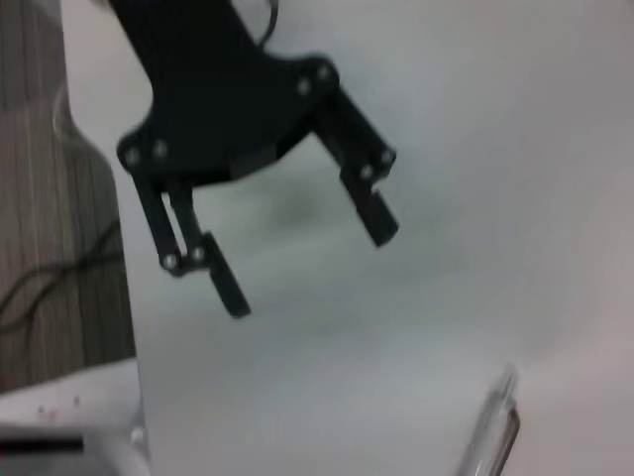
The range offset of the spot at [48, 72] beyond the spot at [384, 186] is 112.1cm.
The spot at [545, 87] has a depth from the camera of 32.5cm.
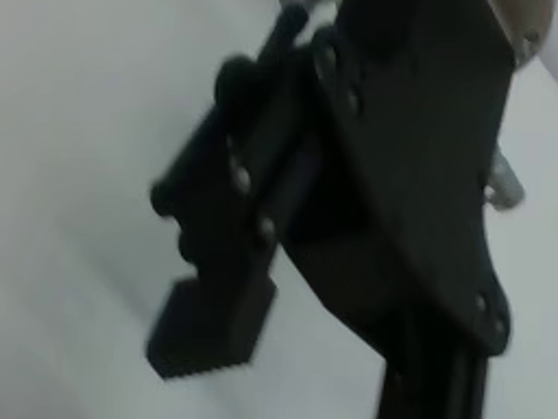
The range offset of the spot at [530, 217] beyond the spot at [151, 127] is 21.6cm.
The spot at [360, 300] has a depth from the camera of 26.6cm.
